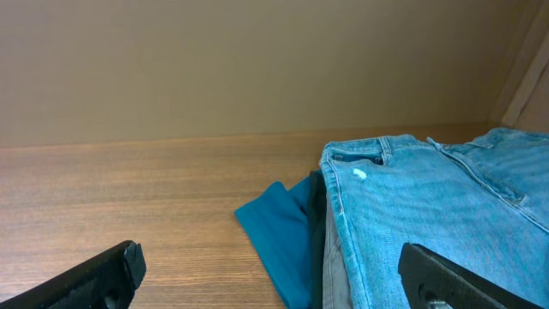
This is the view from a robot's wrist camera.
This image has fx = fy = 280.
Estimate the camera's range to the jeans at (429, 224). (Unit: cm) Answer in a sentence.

Its depth is about 30.1 cm.

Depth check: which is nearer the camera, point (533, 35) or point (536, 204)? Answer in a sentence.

The closer one is point (536, 204).

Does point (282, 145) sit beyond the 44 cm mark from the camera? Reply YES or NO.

YES

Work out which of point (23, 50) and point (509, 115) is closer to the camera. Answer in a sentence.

That's point (23, 50).

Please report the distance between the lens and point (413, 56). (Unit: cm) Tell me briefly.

55.8 cm.

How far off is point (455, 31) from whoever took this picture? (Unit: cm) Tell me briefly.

About 53.7 cm.

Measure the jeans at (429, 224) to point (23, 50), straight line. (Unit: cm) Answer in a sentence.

That's roughly 73.5 cm.

